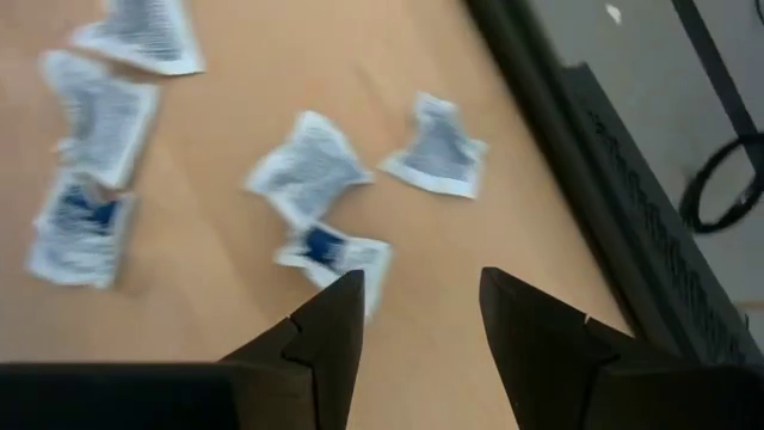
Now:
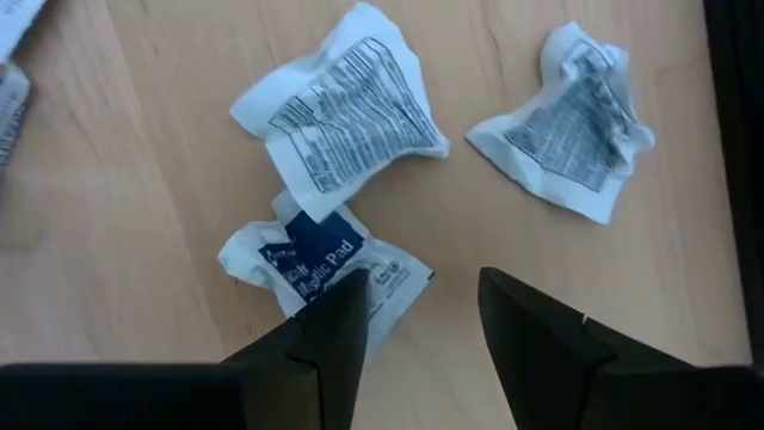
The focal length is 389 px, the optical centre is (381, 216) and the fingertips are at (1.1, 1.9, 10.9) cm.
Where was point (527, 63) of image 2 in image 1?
[403, 121]
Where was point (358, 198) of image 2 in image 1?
[328, 216]
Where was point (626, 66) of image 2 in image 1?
[455, 110]
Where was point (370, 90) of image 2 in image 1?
[319, 155]
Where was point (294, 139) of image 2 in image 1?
[284, 191]
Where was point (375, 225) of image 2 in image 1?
[347, 228]
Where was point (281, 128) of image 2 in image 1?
[275, 187]
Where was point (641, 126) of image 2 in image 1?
[474, 139]
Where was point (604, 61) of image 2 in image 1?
[443, 110]
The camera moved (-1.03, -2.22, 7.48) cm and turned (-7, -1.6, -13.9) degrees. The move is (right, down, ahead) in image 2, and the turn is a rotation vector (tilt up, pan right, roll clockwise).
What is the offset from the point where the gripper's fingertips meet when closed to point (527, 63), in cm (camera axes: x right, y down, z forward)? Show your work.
In image 1: (403, 121)
Lens distortion: small
Without the rotation = (403, 121) rotated by (7, 1.6, 13.9) degrees = (444, 79)
Disparity in x = 444 - 527 = -83 px
Pixels from centre = 444 - 381 = 63 px
Depth = (focal length * move right - pixels from centre * move ahead) / disparity = (389 * (-1.03) - 63 * 7.48) / (-83) = (-400.67 - 471.24) / (-83) = -871.91 / (-83) = 10.5 cm
Right of the camera = (x - centre x) * depth / focal length = (527 - 381) * 10.5 / 389 = 3.9 cm
Down from the camera = (y - centre y) * depth / focal length = (63 - 216) * 10.5 / 389 = -4.1 cm
From the fingertips = (right, down, depth) - fingertips = (3.9, -4.1, 10.5) - (1.1, 1.9, 10.9) = (2.8, -6.0, -0.4) cm
Between the fingers? no
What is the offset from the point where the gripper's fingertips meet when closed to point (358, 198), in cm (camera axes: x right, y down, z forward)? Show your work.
In image 1: (328, 216)
Lens distortion: small
Without the rotation = (328, 216) rotated by (7, 1.6, 13.9) degrees = (346, 157)
Disparity in y = 157 - 198 = -41 px
Pixels from centre = 157 - 216 = -59 px
Depth = (focal length * move down - pixels from centre * move ahead) / disparity = (389 * (-2.22) - (-59) * 7.48) / (-41) = (-863.58 - (-441.32)) / (-41) = -422.26 / (-41) = 10.3 cm
Right of the camera = (x - centre x) * depth / focal length = (358 - 381) * 10.3 / 389 = -0.6 cm
Down from the camera = (y - centre y) * depth / focal length = (198 - 216) * 10.3 / 389 = -0.5 cm
From the fingertips = (right, down, depth) - fingertips = (-0.6, -0.5, 10.3) - (1.1, 1.9, 10.9) = (-1.7, -2.4, -0.6) cm
Between the fingers? no
